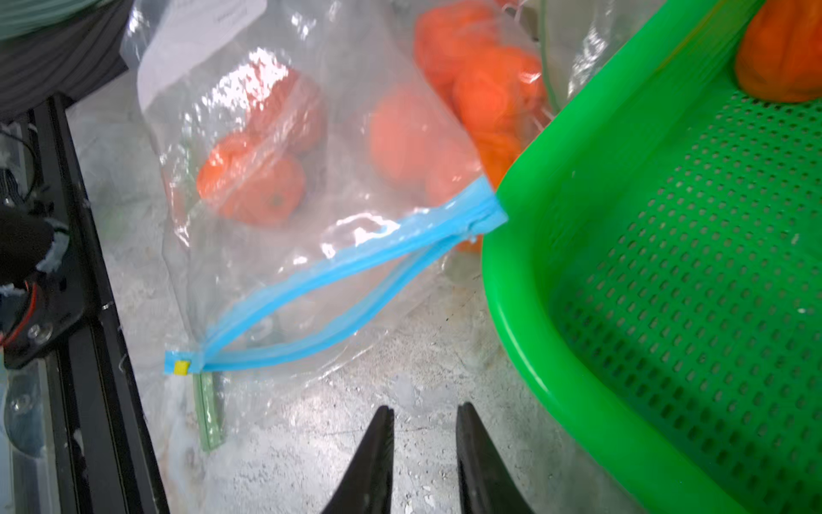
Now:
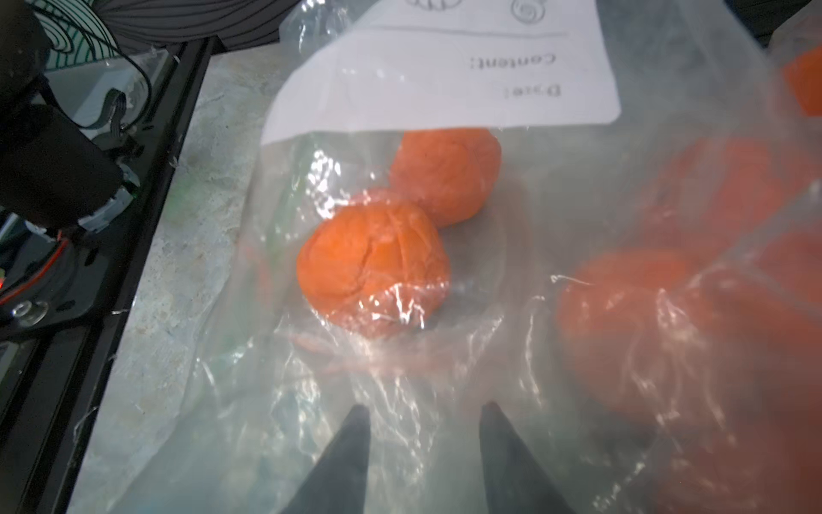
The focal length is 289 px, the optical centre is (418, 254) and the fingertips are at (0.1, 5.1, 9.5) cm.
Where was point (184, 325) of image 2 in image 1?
[159, 288]
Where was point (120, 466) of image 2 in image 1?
[161, 367]
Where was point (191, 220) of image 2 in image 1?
[126, 232]
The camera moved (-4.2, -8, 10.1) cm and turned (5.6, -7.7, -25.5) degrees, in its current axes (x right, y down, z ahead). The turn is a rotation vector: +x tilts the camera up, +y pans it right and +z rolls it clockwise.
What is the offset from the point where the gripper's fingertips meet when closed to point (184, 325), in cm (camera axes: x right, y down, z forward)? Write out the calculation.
Same point in image 1: (159, 288)
Lens distortion: small
With the camera's turn undone = (159, 288) rotated by (-5.6, 7.7, 25.5) degrees = (225, 215)
Disparity in y = 215 - 325 = -110 px
Pixels from centre = 215 - 254 = -39 px
Depth = (focal length * move down - pixels from centre * move ahead) / disparity = (289 * (-8) - (-39) * 10.1) / (-110) = (-2312 - (-393.9)) / (-110) = -1918.1 / (-110) = 17.4 cm
Right of the camera: about -14.2 cm
Down from the camera: about 4.0 cm
Offset = (right, down, depth) - fingertips = (-14.2, 4.0, 17.4) - (0.1, 5.1, 9.5) = (-14.3, -1.1, 7.9) cm
Would closing now pinch that exact spot? no
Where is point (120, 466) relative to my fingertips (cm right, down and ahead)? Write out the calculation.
Same point in image 1: (161, 367)
Lens distortion: small
With the camera's turn undone = (161, 367) rotated by (-5.6, 7.7, 25.5) degrees = (192, 280)
Disparity in y = 280 - 466 = -186 px
Pixels from centre = 280 - 254 = 26 px
Depth = (focal length * move down - pixels from centre * move ahead) / disparity = (289 * (-8) - 26 * 10.1) / (-186) = (-2312 - 262.6) / (-186) = -2574.6 / (-186) = 13.8 cm
Right of the camera: about -14.3 cm
Down from the camera: about 9.5 cm
Offset = (right, down, depth) - fingertips = (-14.3, 9.5, 13.8) - (0.1, 5.1, 9.5) = (-14.4, 4.4, 4.3) cm
Would closing now pinch that exact spot? no
